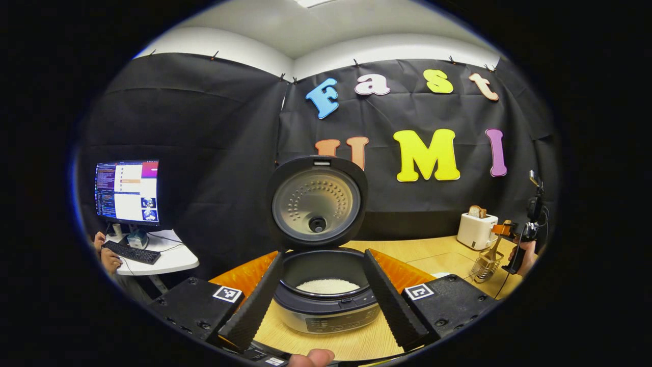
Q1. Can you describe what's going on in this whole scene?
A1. A fisheye view shows a gripper's two jaws in front of an open rice cooker on a wooden table. Behind it, black sheets cover the walls and carry big colourful letters. A white desk with a lit monitor and keyboard stands on the left, and a toaster sits on the table to the right.

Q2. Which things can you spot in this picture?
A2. I can see an open rice cooker, a toaster, a computer monitor, a keyboard, colourful letters, black curtains, tables, gripper jaws and parts of someone's hands.

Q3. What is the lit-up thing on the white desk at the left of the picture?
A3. It is a computer monitor.

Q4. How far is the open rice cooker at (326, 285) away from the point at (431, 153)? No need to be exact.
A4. ~74 cm

